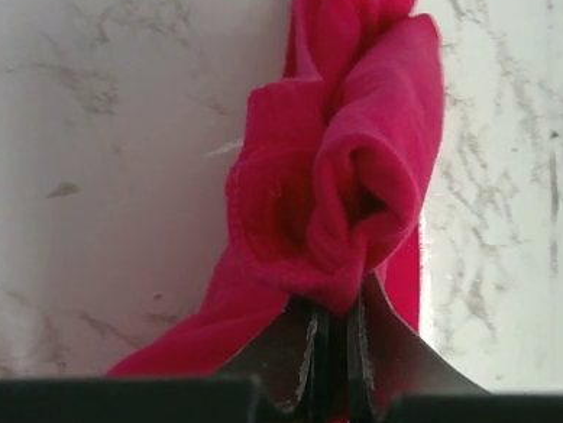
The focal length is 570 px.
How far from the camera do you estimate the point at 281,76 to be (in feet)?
0.92

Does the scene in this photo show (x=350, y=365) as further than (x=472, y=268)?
No

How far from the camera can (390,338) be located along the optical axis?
0.296ft

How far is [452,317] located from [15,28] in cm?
27.4

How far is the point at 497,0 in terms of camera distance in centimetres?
32.6

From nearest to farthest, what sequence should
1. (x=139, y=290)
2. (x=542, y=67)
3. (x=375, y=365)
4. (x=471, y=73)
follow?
(x=375, y=365), (x=139, y=290), (x=471, y=73), (x=542, y=67)

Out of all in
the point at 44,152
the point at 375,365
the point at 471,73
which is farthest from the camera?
the point at 471,73

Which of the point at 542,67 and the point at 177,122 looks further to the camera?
the point at 542,67

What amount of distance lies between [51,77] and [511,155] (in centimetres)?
26.2

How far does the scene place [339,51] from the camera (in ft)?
0.83

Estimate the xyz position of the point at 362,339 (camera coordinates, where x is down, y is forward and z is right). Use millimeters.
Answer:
(20, 90, 13)

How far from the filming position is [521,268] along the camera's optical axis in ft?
1.19

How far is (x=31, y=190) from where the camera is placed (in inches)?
9.61

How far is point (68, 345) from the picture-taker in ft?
0.84

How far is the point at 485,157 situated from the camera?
337 mm

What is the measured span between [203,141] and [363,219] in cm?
15.6

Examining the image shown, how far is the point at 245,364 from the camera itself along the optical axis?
8.3 cm

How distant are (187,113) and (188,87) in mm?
12

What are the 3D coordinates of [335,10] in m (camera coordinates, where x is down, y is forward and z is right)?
(-0.094, 0.262, 0.025)

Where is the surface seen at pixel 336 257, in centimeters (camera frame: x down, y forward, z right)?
(1.0, 12.3, 1.2)

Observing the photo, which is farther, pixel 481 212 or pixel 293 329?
pixel 481 212

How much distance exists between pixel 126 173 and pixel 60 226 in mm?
35
